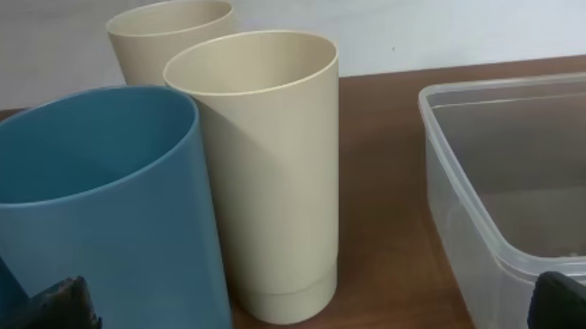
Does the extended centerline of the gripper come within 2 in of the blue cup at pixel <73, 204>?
Nope.
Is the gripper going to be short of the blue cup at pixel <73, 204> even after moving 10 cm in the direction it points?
Nope.
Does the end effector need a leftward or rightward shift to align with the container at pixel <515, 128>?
Right.
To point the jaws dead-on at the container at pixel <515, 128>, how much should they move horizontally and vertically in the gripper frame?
Right 15.6 cm, down 8.1 cm.
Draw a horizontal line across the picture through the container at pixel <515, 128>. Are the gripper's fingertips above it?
Nope.
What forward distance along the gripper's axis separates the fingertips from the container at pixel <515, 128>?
About 25.8 cm.
